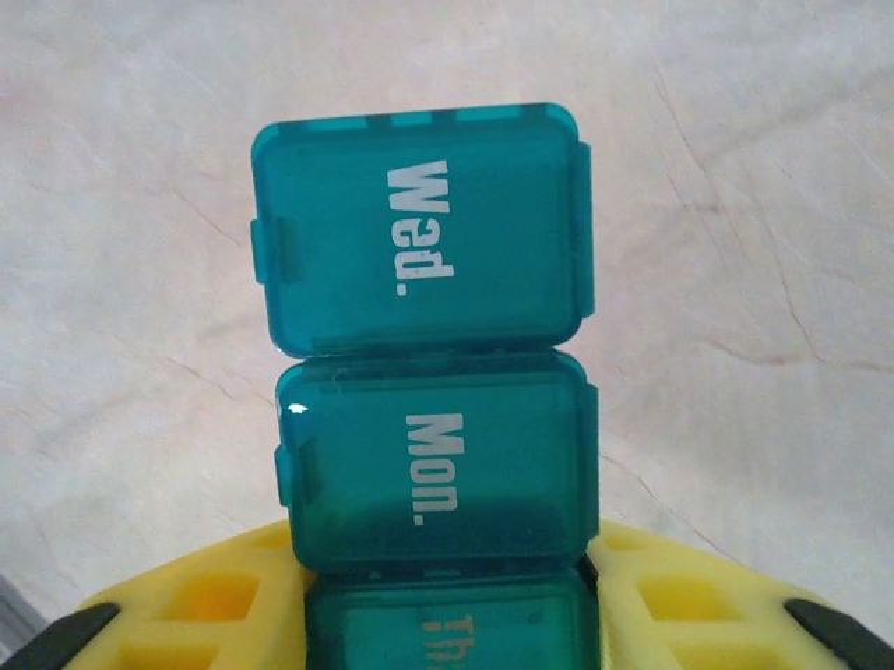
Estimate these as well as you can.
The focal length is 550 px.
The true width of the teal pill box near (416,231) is 1.1 inches.
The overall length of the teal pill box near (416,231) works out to 1.6 inches.
